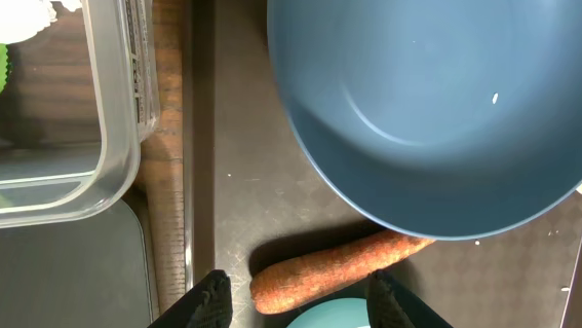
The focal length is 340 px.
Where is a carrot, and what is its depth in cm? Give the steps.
Pixel: (304, 278)
Endpoints: (335, 248), (348, 285)
Apparent span = √((348 − 335)² + (285 − 248)²) = 39 px
Physical span ≈ 2.2 cm
Depth = focal length × physical span ÷ apparent span = 340 × 2.2 ÷ 39 = 19.2 cm
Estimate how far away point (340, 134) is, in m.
0.193
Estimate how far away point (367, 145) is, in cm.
19.9
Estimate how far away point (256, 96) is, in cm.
18.5
